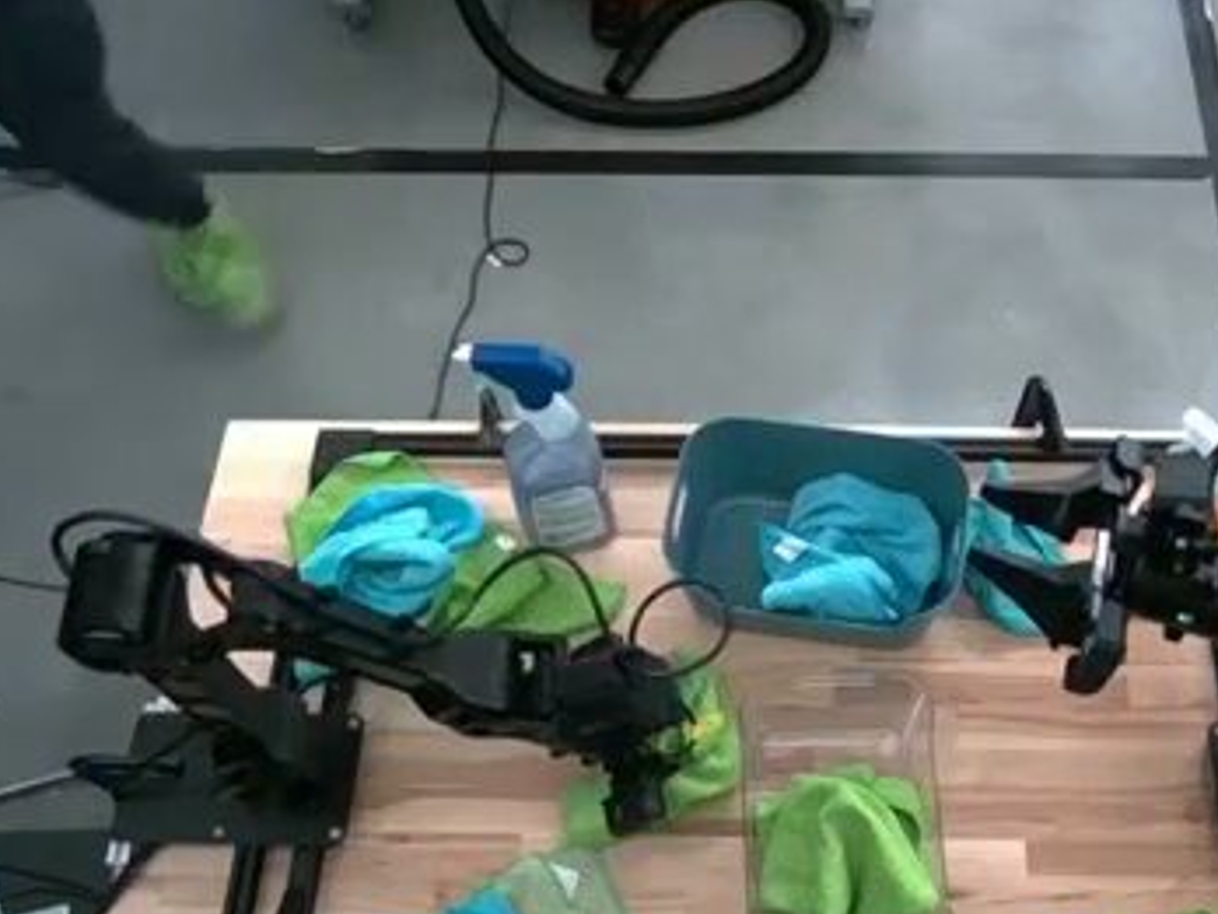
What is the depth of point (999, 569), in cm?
67.9
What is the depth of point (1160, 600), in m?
0.676
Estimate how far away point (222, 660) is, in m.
0.707
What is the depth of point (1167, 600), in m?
0.675
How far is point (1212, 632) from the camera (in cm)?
68.4
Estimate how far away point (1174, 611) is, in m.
0.678
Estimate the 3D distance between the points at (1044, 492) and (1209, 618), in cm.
12.6
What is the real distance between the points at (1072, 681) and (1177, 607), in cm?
8.6
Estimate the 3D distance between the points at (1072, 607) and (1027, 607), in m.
0.040
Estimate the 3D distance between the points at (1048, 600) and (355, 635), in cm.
45.1
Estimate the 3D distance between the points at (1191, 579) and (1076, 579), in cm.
7.1
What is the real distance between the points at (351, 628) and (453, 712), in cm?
11.2
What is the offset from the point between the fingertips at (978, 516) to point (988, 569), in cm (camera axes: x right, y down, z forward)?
0.3, 3.4, -1.8
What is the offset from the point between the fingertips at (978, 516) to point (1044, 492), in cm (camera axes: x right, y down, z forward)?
4.4, -1.6, 0.9
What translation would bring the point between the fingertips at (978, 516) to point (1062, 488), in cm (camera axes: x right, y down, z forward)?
5.5, -1.9, 0.8
